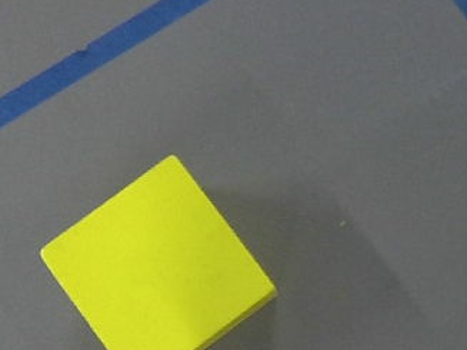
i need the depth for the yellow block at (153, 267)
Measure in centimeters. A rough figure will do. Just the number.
19
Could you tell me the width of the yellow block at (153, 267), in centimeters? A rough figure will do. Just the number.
5
